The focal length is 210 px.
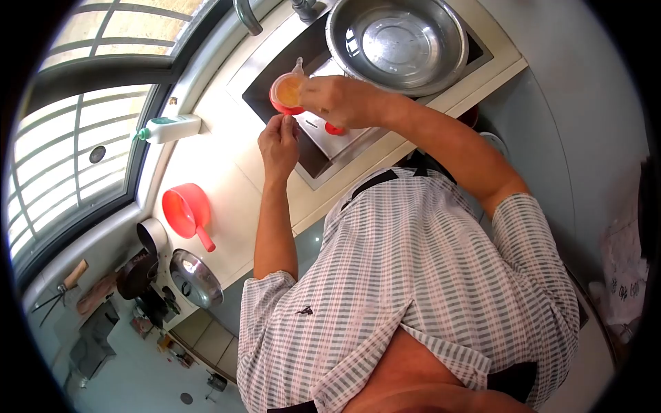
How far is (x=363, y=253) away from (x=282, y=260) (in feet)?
0.639

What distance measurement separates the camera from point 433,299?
165 mm

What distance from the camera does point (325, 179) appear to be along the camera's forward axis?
1.946ft

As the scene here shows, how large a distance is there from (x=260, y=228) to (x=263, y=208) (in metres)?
0.041

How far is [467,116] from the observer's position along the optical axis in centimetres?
88.8

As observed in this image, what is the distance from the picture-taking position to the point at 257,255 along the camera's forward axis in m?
0.402

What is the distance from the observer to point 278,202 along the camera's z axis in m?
0.387

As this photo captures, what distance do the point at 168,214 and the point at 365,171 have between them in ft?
2.621

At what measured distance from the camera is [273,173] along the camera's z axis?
37.0 cm

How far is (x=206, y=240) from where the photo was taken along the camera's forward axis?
0.626m

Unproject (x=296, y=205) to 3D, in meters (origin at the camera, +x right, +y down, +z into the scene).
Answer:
(-0.114, -0.014, 0.647)

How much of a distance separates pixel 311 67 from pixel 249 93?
0.259 meters

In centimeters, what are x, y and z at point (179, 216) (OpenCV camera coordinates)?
(-65.1, 2.7, 72.5)

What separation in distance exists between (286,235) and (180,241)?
87.6cm

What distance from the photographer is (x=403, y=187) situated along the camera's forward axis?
343 mm

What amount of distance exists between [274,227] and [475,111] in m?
1.156

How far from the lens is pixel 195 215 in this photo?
2.080 ft

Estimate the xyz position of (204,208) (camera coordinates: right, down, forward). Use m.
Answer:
(-0.476, -0.005, 0.679)
